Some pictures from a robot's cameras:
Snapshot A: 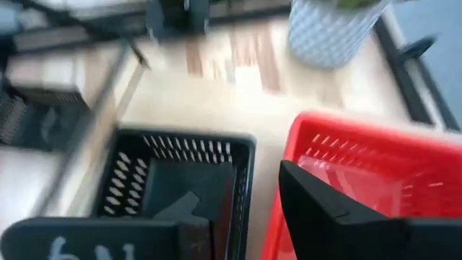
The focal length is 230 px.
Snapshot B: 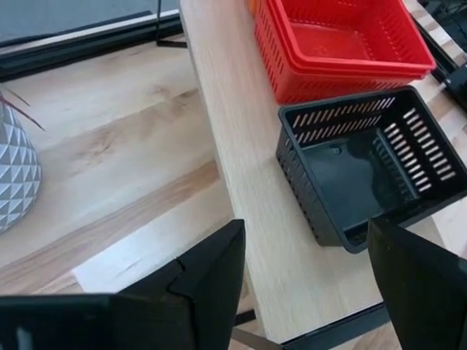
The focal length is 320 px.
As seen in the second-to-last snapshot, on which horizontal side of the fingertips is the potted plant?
right
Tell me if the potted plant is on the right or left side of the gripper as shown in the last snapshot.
left
